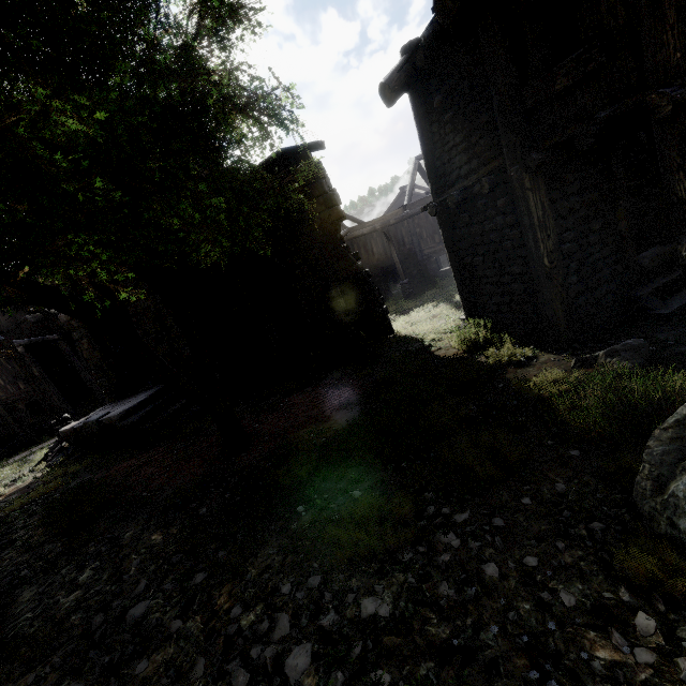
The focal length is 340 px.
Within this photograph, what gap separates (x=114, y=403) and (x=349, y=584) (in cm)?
1366

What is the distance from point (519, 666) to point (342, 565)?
5.43 feet

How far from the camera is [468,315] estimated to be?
30.6 ft

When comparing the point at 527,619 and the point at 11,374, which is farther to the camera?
the point at 11,374

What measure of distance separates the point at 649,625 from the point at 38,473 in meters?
15.2

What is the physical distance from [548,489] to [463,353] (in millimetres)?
5281

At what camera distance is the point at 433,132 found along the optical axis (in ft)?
26.6

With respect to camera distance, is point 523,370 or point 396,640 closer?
point 396,640

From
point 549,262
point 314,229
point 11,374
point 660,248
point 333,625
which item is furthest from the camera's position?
point 11,374

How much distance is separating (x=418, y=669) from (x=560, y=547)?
155 centimetres

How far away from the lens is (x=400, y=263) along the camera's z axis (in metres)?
22.0

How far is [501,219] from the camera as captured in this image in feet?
23.4

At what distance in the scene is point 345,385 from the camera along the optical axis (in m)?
9.16

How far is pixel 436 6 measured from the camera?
5.66m

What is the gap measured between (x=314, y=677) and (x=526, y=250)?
23.4 ft

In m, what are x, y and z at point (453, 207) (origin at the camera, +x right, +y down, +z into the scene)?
(2.54, -3.11, 7.87)

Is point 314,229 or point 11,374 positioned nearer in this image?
point 314,229

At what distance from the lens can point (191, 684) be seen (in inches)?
116

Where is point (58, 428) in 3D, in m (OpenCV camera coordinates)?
(-11.26, 3.37, 13.57)

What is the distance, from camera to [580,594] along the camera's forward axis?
2.62 m

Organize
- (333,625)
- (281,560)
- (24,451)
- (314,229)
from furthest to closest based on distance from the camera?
(24,451) → (314,229) → (281,560) → (333,625)

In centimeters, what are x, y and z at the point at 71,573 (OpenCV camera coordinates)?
(-396, 336, 500)
